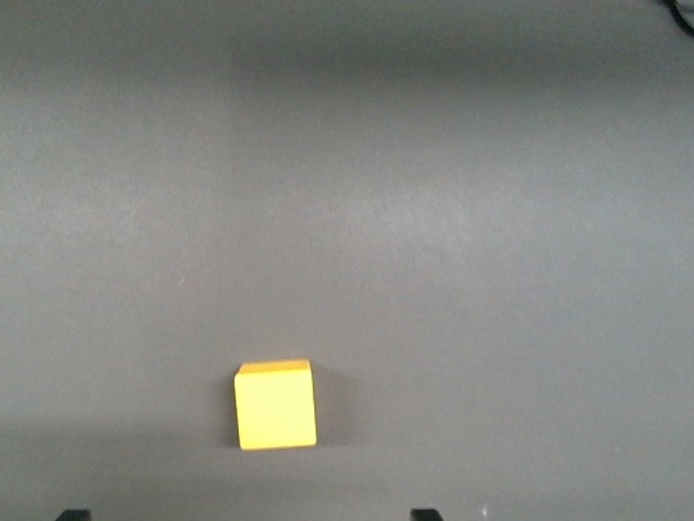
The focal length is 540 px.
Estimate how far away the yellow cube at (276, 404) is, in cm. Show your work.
Actual size ≈ 5.1 cm
Opposite edges: (236, 407), (314, 402)
Apparent size = sqrt((314 - 236)^2 + (407 - 402)^2) = 78 px
Distance = focal length * actual size / apparent size = 540 * 5.1 / 78 = 35.3 cm
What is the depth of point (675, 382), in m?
0.395
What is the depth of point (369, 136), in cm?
38.6
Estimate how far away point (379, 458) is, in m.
0.404
